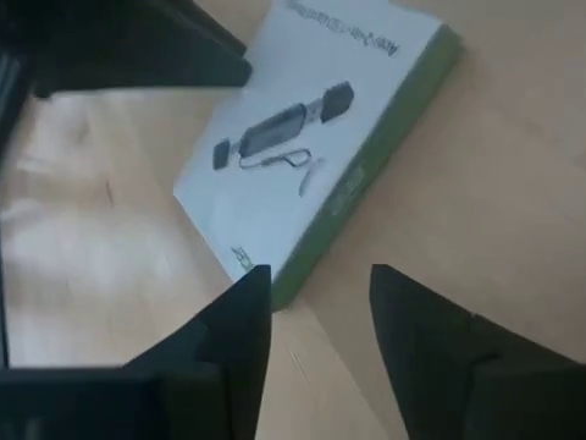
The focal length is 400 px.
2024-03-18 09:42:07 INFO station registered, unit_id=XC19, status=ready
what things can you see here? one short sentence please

a white and green product box on a light wooden surface, with dark gripper parts around the edges.

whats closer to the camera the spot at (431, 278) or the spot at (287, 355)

spot at (431, 278)

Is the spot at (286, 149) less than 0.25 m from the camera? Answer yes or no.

yes

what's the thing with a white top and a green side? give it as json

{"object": "product box"}

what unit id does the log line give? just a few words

the unit id is XC19

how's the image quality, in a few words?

soft and a bit blurry

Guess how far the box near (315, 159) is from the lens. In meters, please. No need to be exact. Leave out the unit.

0.14

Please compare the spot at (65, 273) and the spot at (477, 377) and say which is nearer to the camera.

spot at (477, 377)

